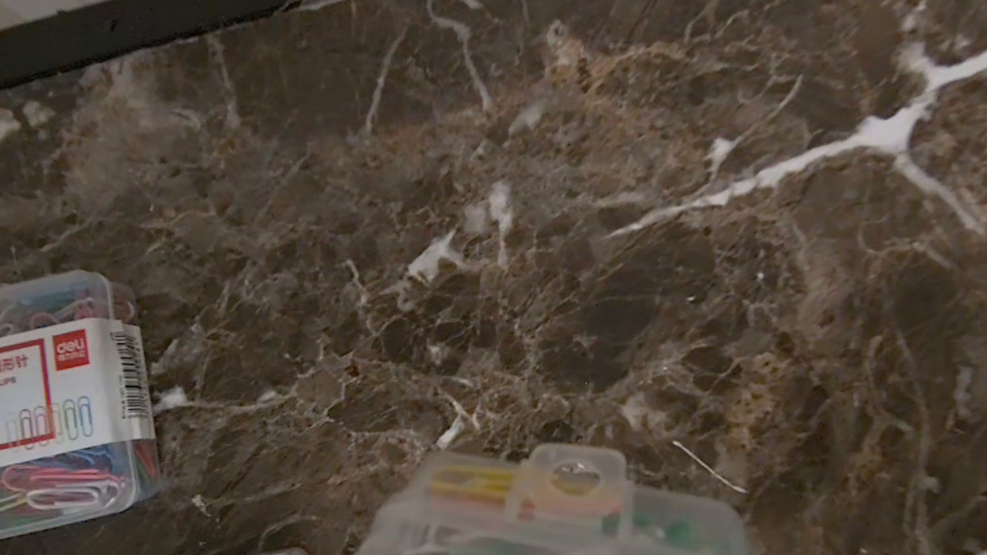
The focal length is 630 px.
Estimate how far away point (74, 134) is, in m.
0.217
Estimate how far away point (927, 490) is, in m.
0.204
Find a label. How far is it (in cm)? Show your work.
Position in the image: (47, 390)
Opposite edges: (29, 332), (54, 454)
Apparent span = sqrt((54 - 29)**2 + (454 - 332)**2) = 125 px
Actual span ~ 3.5 cm
Depth = focal length * actual span / apparent span = 630 * 3.5 / 125 = 17.6 cm
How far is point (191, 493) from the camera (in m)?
0.207
